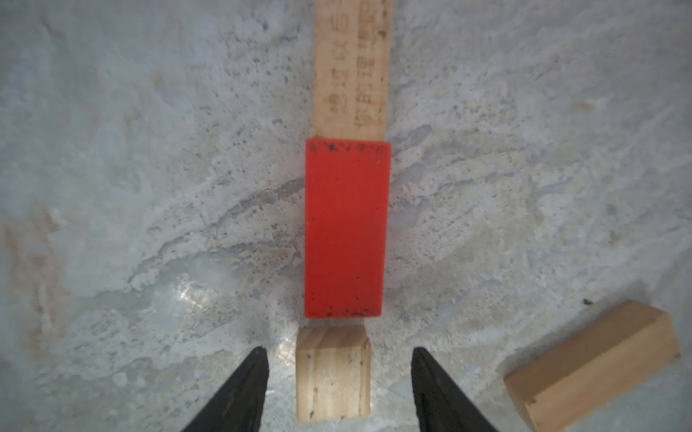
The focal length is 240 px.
Question: Closer to the TCP: the loose wood block at (591, 366) or the short wood block at (334, 377)?
Answer: The short wood block

Question: How far does the TCP still need to travel forward to reach the level of the red bar at (345, 227)?
Answer: 0.011 metres

Question: fingertips to the long wood bar at (352, 67), full move in tool frame pls
Answer: Right: 0.003 metres, then up: 0.094 metres, then forward: 0.026 metres

Question: Distance and direction, both horizontal and vertical, from the gripper's aim to the red bar at (345, 227)?
Answer: Right: 0.001 metres, then up: 0.048 metres

